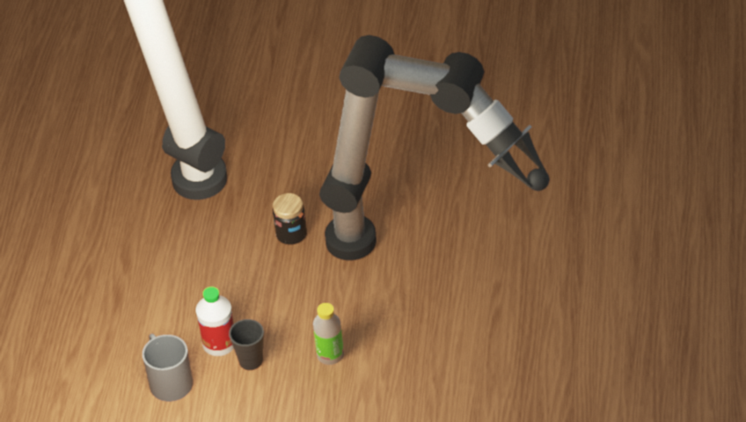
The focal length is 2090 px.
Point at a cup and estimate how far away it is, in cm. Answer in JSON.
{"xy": [247, 343], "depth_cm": 403.4}
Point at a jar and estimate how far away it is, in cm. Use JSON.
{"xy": [289, 219], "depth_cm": 417.8}
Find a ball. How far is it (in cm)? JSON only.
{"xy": [538, 179], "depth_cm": 388.3}
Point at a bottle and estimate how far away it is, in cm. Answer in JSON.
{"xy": [328, 335], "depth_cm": 395.6}
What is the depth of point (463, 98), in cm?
384.6
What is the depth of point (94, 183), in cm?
438.5
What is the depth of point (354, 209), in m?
4.12
